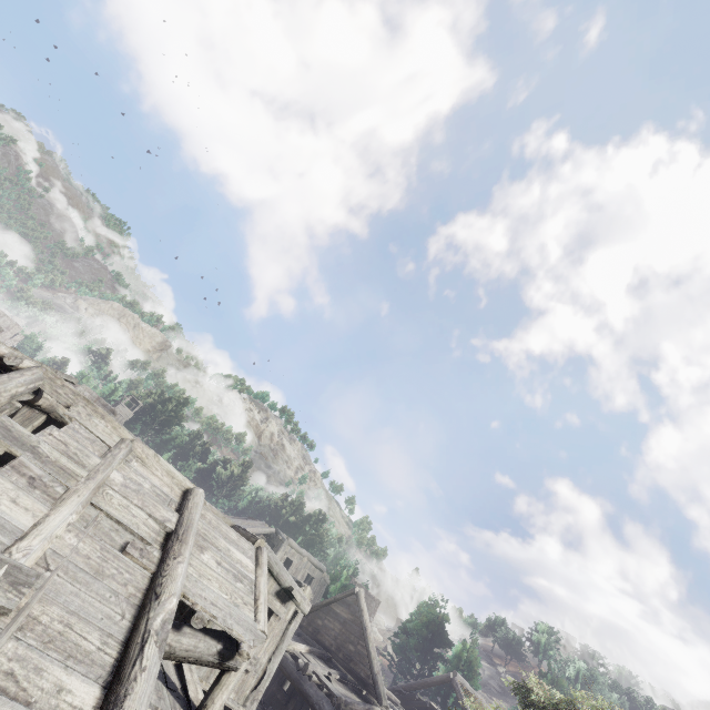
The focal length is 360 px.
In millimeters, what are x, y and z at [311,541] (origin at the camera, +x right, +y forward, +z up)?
(-9752, 79000, -41598)

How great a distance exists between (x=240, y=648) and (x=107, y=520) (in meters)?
3.51

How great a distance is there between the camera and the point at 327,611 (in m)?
19.1

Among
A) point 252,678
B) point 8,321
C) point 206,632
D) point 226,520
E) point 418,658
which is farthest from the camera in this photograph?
point 8,321

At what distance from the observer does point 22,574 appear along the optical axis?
15.0 ft

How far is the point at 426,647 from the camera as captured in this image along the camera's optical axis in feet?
122

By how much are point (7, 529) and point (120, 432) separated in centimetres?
376

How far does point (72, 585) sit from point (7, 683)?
1374 millimetres

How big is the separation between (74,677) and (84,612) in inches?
31.8

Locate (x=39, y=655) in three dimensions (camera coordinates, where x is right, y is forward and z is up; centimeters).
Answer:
(-372, 418, -354)

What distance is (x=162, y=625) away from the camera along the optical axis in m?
5.47

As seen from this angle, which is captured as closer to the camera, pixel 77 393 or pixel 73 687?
pixel 73 687

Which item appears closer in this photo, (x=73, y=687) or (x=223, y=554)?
(x=73, y=687)

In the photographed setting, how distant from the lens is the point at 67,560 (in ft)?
17.4

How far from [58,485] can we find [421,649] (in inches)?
1724

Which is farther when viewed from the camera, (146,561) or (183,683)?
(183,683)

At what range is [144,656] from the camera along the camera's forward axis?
15.8 ft

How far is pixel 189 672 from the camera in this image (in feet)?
26.6

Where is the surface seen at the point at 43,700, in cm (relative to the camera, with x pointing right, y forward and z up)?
(-343, 391, -381)

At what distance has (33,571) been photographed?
468cm

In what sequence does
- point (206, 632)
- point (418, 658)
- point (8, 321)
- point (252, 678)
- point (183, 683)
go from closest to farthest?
1. point (206, 632)
2. point (183, 683)
3. point (252, 678)
4. point (418, 658)
5. point (8, 321)

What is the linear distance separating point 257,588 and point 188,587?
2.22 m

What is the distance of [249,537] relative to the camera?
10469 mm
